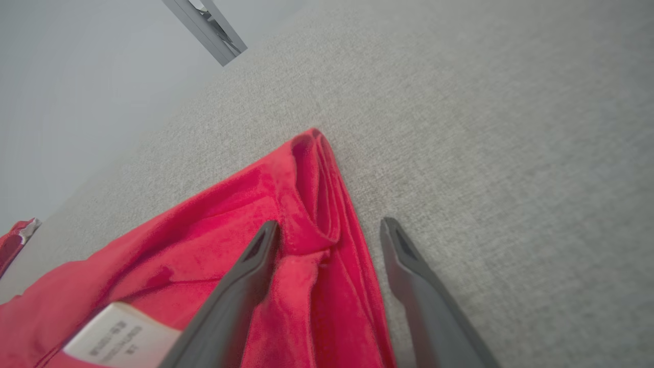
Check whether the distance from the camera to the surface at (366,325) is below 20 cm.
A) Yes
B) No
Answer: A) Yes
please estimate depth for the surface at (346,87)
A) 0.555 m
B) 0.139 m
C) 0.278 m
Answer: B) 0.139 m
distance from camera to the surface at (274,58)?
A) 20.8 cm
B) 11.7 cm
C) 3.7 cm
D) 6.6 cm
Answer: A) 20.8 cm
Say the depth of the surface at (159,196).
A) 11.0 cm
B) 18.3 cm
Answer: B) 18.3 cm
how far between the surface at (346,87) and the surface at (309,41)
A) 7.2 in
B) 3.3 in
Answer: B) 3.3 in
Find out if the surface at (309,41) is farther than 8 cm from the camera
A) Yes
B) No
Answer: A) Yes
